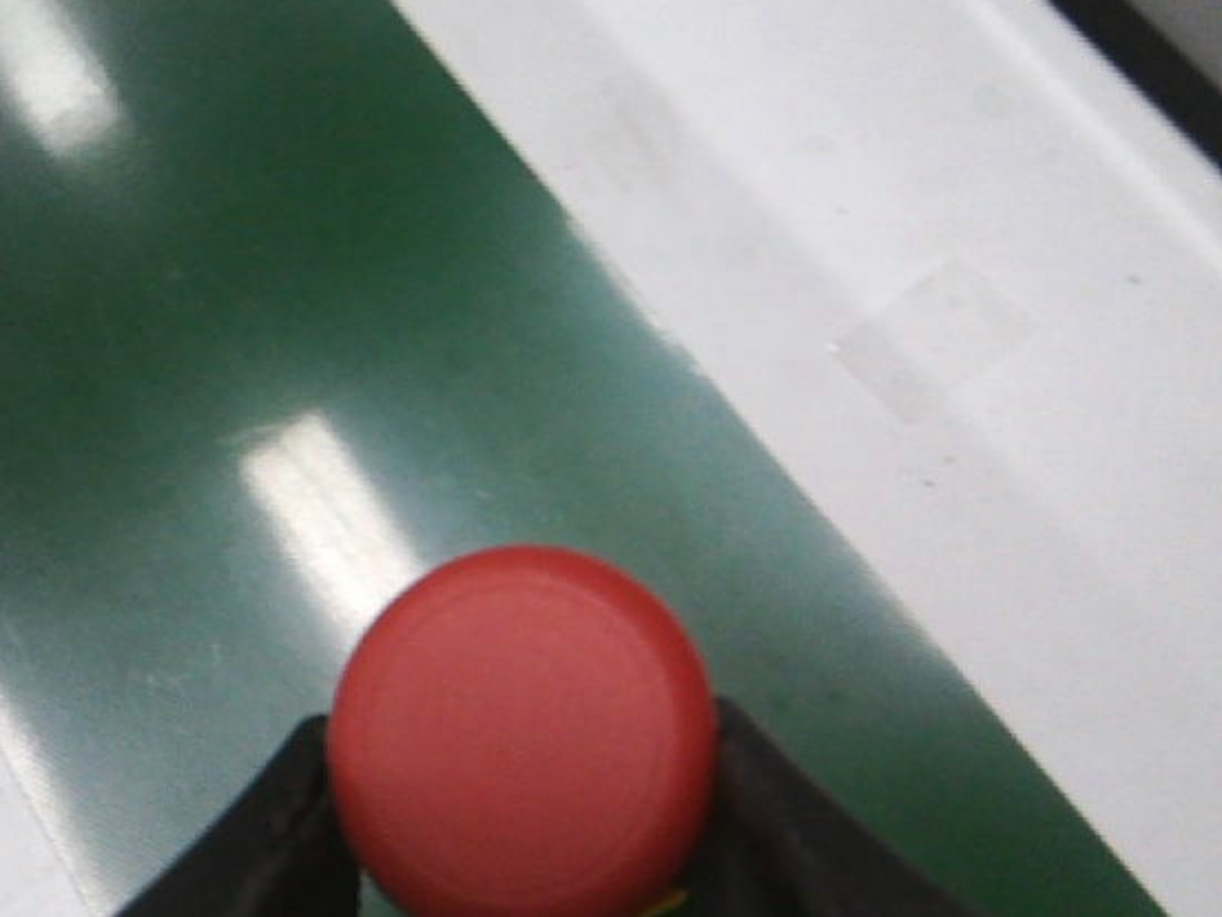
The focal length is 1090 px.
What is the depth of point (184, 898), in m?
0.079
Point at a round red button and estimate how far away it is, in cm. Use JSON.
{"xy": [521, 736], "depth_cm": 10.4}
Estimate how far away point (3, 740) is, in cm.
20.2
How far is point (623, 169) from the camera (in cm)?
31.3
